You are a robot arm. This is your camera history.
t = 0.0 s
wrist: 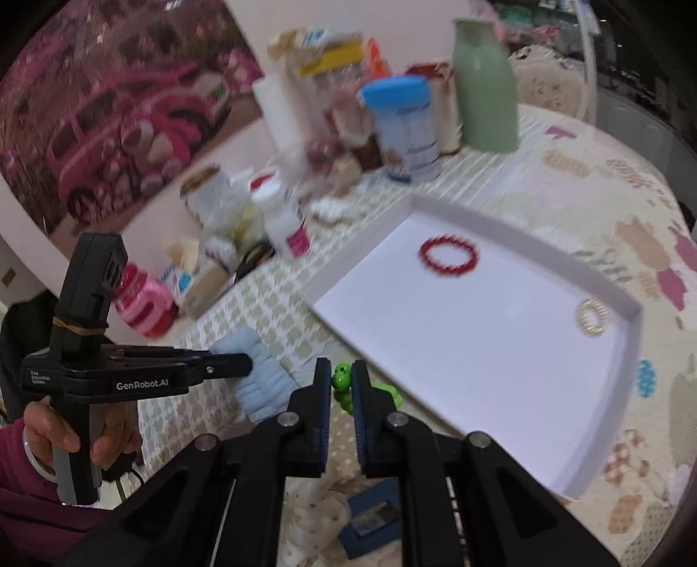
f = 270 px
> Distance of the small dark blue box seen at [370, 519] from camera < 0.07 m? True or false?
False
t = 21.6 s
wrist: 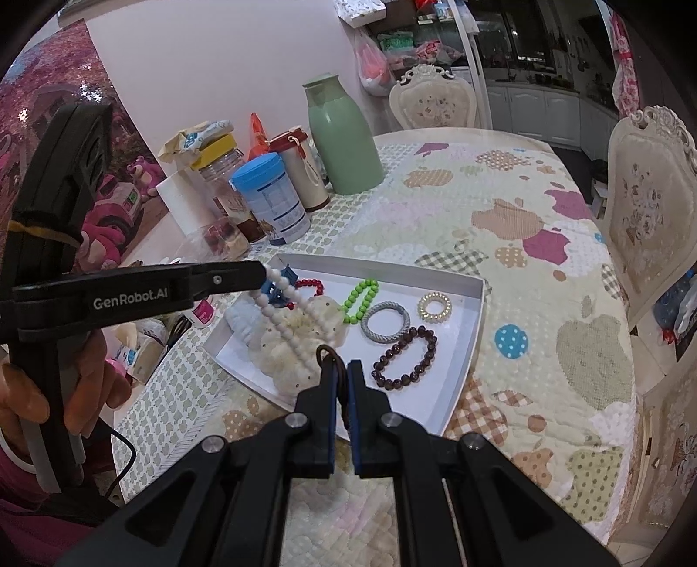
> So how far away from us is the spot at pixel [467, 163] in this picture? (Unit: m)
Around 0.523 m
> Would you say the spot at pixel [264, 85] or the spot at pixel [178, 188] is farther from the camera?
The spot at pixel [264, 85]
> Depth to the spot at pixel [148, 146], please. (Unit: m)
Around 0.430 m
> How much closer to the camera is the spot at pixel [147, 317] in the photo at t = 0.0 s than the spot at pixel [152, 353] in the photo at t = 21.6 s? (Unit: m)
0.079 m
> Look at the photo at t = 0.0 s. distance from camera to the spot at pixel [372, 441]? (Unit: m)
Around 0.072 m
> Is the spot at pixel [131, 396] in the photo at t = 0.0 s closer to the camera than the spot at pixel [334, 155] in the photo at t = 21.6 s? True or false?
True
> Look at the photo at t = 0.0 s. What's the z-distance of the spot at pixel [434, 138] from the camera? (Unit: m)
Around 0.349 m
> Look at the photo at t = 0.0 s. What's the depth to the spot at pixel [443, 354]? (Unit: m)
Around 0.225 m
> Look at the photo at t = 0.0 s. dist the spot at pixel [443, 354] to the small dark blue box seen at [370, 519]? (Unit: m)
Around 0.155 m
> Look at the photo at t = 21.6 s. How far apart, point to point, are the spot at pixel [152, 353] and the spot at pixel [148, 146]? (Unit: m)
Around 0.470 m
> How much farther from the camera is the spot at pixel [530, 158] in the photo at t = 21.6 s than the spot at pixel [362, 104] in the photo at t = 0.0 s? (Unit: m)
0.133 m
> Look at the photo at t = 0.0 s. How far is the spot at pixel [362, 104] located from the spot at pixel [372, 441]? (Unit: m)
Around 0.431 m
